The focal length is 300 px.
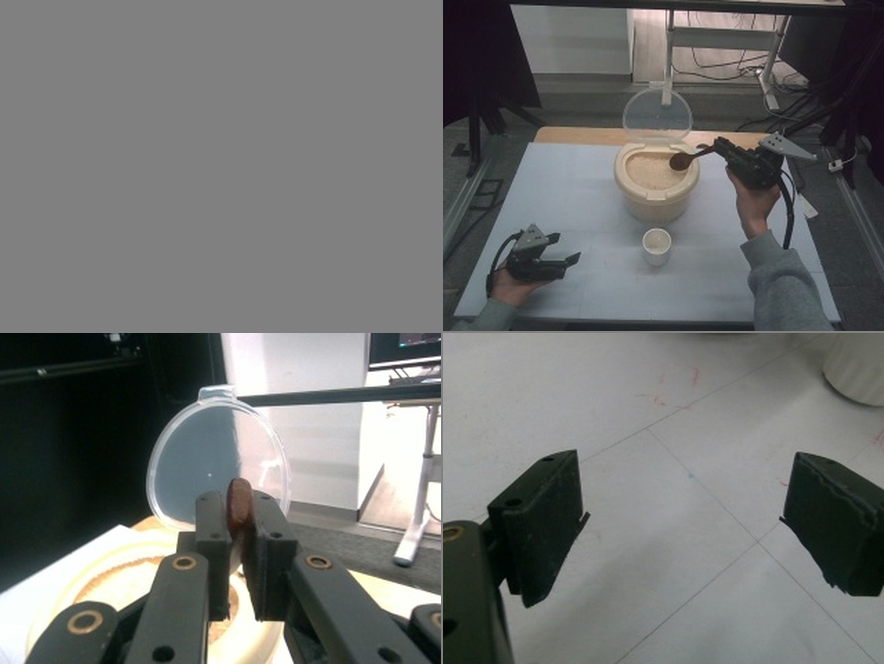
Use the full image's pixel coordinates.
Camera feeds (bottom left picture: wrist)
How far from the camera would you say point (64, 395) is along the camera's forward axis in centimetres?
117.0

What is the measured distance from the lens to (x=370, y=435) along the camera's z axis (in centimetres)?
183.5

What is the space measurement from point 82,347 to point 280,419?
1162 millimetres

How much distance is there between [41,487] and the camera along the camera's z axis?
1.188m

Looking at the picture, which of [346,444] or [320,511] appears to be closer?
[346,444]

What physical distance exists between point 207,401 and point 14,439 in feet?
3.632

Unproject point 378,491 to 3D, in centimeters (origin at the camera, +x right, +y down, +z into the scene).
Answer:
(112.4, -4.5, 218.5)

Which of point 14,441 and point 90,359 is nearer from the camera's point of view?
point 14,441

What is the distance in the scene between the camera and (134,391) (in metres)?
1.419

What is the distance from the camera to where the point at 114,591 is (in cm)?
26.3

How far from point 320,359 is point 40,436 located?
129.4cm

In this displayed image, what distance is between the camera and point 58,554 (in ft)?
4.236

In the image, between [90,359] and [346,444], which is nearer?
[90,359]

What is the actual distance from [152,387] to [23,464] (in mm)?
704

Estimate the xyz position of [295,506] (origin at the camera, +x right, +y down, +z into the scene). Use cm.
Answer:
(50.8, 5.1, 206.5)

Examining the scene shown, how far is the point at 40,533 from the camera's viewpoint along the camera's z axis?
121.8cm

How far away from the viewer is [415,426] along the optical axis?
214.4 centimetres
